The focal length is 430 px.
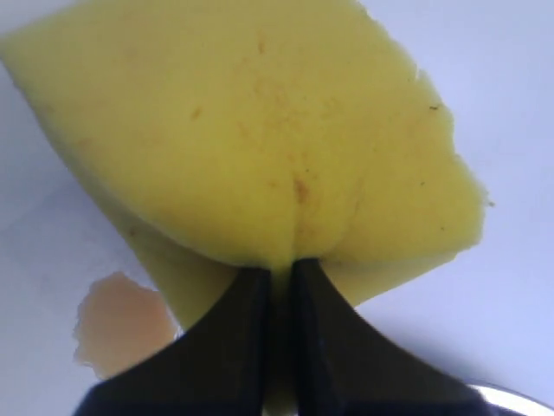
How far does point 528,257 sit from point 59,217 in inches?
9.53

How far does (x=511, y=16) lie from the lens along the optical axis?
0.789ft

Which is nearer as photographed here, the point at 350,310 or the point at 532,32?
the point at 350,310

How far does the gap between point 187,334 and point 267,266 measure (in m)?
0.037

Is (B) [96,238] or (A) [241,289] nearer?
(A) [241,289]

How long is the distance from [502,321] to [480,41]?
0.150 metres

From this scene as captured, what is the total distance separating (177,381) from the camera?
0.058 metres

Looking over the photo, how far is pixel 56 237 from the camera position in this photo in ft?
0.703

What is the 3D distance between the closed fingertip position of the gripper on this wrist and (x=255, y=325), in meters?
0.040

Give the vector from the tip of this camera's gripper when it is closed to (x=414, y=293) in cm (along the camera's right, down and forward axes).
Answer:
(6.9, 1.9, 9.9)

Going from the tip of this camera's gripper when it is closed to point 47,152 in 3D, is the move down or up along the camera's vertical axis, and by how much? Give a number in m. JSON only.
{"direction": "up", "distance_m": 0.053}

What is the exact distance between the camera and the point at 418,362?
0.067 m

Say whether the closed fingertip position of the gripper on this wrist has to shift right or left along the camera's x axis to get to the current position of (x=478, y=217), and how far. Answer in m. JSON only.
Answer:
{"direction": "right", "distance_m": 0.104}

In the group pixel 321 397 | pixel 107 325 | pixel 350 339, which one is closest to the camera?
pixel 321 397

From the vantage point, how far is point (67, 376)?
0.206m

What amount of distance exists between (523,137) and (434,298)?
0.329 ft

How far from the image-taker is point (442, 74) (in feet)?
0.763

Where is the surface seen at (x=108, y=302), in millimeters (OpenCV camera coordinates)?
(-82, 55, 211)

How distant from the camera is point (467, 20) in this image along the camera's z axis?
238mm

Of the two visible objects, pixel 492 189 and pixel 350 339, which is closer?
pixel 350 339

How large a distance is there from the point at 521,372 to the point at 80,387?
218mm

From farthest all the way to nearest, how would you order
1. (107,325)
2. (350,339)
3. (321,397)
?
(107,325), (350,339), (321,397)

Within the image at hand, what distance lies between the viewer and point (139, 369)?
62 millimetres

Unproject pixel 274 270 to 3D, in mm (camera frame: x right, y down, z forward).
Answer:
(0, 20, 107)

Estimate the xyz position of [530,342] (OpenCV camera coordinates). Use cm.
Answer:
(13.0, 7.8, 22.0)

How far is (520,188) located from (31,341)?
0.854ft

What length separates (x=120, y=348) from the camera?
0.209 metres
